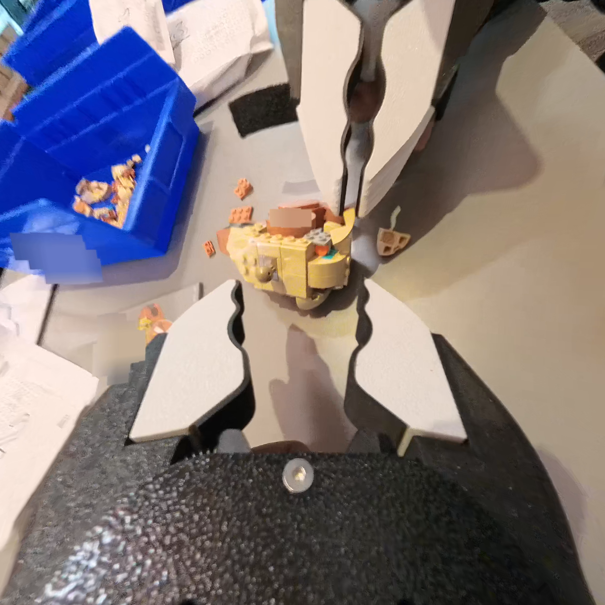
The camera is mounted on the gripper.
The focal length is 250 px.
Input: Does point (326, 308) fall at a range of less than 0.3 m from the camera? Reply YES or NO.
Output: YES
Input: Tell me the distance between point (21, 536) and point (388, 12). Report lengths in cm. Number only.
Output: 46.8
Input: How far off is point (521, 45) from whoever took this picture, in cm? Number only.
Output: 18.5
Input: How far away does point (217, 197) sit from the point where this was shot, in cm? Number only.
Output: 27.2
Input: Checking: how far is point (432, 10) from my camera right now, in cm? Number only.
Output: 10.6
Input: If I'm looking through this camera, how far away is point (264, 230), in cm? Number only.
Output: 16.9
